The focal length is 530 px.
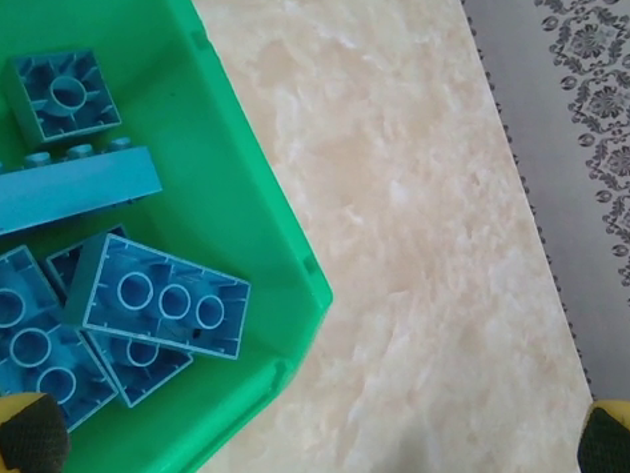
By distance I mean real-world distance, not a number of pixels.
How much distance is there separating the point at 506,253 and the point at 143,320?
1.174ft

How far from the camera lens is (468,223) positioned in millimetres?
426

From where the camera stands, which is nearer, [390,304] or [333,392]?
[333,392]

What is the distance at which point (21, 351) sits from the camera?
0.178m

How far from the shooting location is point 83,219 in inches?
8.51

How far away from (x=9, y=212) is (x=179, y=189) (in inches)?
2.52

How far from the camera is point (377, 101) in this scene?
371 mm

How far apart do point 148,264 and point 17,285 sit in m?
0.044

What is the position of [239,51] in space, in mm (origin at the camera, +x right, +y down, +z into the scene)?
(-42, -104, 292)

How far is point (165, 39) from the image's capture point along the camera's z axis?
18.2 cm

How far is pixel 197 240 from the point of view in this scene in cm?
22.5

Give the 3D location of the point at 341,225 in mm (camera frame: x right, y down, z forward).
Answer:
(17, -7, 327)

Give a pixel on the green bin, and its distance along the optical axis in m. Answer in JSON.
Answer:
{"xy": [232, 148], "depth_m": 0.186}

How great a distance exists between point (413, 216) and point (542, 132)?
24.5 centimetres

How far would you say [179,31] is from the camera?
6.93 inches

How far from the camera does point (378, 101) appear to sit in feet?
1.217

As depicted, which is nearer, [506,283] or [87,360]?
[87,360]

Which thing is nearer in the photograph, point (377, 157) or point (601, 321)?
point (377, 157)
